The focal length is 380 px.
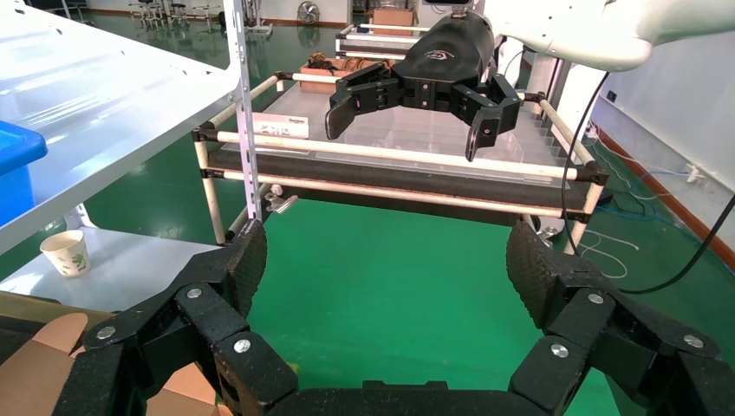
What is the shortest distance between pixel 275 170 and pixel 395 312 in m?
0.623

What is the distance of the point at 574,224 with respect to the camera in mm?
1006

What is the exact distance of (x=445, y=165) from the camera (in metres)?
1.033

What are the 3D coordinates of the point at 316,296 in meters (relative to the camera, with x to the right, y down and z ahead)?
(-0.085, 0.139, 0.621)

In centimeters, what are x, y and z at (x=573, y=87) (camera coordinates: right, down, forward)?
(81.6, -49.7, 149.1)

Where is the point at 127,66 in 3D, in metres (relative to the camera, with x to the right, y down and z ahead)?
(-0.392, -0.239, 0.609)

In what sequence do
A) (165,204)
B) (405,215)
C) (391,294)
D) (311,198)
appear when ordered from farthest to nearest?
(165,204) → (311,198) → (405,215) → (391,294)

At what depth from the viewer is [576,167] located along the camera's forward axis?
0.926m

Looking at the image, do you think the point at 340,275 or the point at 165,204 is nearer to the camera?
the point at 340,275

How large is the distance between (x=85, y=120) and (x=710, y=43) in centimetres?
296.0

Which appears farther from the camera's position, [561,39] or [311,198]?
[311,198]

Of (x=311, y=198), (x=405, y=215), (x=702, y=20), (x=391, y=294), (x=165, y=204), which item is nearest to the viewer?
(x=702, y=20)

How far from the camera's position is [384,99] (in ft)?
1.065

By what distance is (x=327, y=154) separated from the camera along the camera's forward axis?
1.073 m

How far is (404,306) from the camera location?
2.018 feet

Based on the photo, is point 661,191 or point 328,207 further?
point 661,191

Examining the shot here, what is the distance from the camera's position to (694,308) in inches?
66.50

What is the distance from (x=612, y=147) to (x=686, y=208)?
0.913 metres

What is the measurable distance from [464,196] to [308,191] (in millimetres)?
430

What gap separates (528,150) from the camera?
3.734ft

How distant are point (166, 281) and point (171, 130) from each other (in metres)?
0.411

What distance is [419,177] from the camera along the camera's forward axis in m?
1.010

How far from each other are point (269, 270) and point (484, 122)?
50.2 cm
